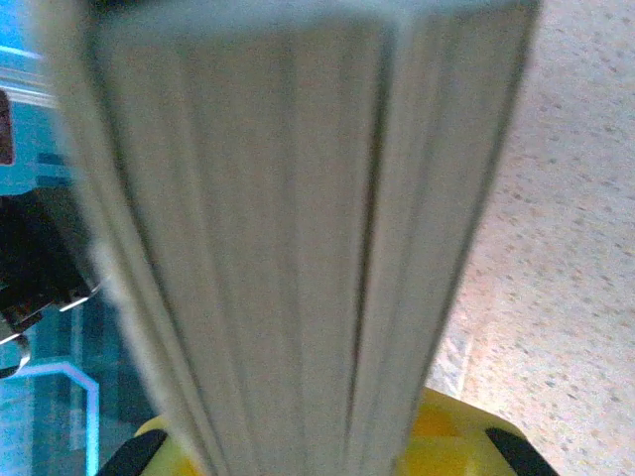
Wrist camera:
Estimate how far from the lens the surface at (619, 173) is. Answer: 7.7 in
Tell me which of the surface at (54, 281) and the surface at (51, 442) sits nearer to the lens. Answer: the surface at (54, 281)
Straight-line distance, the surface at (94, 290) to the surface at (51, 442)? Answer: 25.5 in
